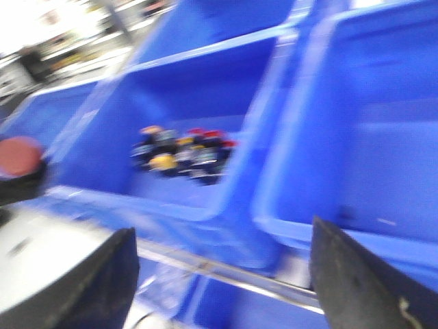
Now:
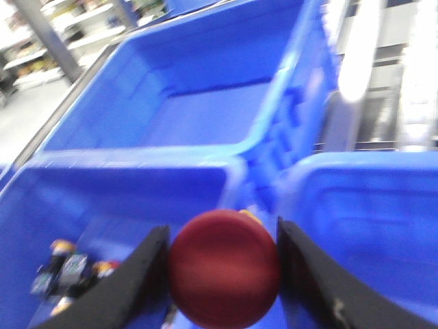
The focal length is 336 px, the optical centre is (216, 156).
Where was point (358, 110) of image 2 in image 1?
hidden
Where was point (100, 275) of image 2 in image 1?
[183, 145]
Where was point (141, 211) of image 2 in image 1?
[212, 102]
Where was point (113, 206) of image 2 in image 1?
[190, 102]
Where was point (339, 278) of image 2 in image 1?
on the gripper
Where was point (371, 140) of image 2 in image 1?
hidden
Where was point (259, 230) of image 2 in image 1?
moved
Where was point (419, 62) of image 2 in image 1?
out of view
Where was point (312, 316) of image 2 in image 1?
on the gripper
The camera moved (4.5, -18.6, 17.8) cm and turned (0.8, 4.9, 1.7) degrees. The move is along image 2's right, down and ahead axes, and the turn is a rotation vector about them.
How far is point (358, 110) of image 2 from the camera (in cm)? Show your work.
Same point in image 1: hidden, so can't triangulate
Depth ~ 47.7 cm
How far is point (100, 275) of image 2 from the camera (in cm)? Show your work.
Same point in image 1: (183, 145)
Lens distortion: small
With the camera's turn undone = (183, 145) rotated by (-0.8, -4.9, -1.7) degrees = (153, 151)
Shift in y = 151 - 275 = -124 px
Pixels from centre = 151 - 156 = -5 px
Depth = (focal length * move down - pixels from centre * move ahead) / shift = (336 * (-18.6) - (-5) * 17.8) / (-124) = (-6249.6 - (-89)) / (-124) = -6160.6 / (-124) = 49.7 cm
